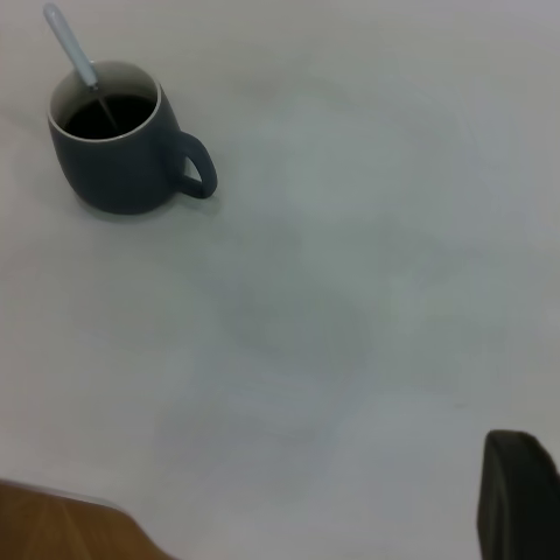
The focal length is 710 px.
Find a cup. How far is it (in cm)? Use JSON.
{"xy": [131, 172], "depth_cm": 53.0}
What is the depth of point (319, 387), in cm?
49.9
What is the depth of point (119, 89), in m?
0.541
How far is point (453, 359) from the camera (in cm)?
51.2
